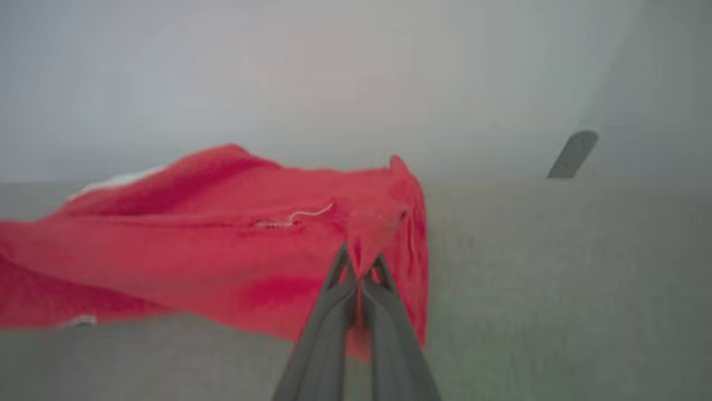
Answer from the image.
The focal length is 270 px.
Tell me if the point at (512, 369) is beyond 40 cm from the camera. Nope.
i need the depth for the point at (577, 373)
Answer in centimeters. The camera sees the point at (577, 373) at a depth of 17.5 cm.
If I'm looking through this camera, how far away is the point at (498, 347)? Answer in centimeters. In camera coordinates, the point at (498, 347) has a depth of 18.9 cm.
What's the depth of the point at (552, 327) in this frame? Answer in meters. In camera coordinates, the point at (552, 327) has a depth of 0.196 m.
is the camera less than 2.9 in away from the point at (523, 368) Nope.
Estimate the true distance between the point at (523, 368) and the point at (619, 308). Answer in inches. Taking depth into account, the point at (523, 368) and the point at (619, 308) are 3.8 in apart.
